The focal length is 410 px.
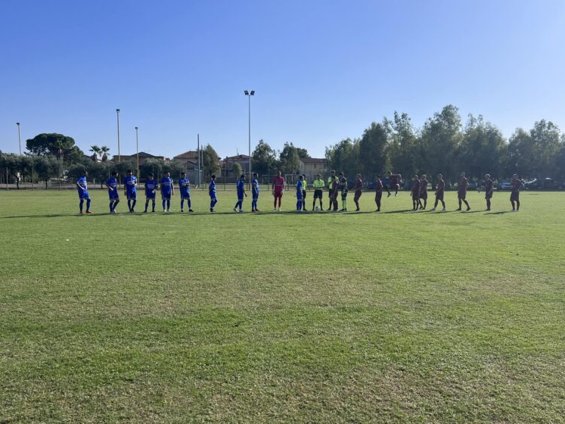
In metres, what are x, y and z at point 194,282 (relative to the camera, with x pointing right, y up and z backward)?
(-1.43, -1.14, -6.68)

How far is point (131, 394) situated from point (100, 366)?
63 cm

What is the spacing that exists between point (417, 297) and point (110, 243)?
783cm

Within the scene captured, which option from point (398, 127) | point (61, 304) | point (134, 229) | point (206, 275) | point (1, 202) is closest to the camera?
point (61, 304)

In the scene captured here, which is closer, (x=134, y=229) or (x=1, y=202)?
(x=134, y=229)

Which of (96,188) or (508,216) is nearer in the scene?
(508,216)

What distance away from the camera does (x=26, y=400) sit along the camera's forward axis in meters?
3.29

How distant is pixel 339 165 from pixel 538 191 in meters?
32.8

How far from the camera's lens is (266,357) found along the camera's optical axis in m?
3.95

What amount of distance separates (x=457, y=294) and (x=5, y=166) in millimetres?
62290

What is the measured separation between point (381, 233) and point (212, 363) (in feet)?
30.1

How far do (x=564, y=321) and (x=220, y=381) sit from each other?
4083 mm

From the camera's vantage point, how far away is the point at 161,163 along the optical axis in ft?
204

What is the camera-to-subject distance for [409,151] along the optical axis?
62.9 metres

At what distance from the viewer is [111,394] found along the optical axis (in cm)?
338

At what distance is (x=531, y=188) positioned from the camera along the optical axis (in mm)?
57830

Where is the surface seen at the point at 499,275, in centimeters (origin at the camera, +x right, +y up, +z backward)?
(375, -110, -697)

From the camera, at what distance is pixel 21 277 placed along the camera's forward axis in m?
7.01

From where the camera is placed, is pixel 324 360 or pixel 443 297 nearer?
pixel 324 360

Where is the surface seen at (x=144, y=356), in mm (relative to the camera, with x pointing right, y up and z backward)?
(-1339, -1404, -4020)

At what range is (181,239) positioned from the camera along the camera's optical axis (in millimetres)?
11110

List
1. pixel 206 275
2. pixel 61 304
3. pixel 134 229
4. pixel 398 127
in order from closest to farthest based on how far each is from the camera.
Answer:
pixel 61 304, pixel 206 275, pixel 134 229, pixel 398 127

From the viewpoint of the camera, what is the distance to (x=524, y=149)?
61787 millimetres
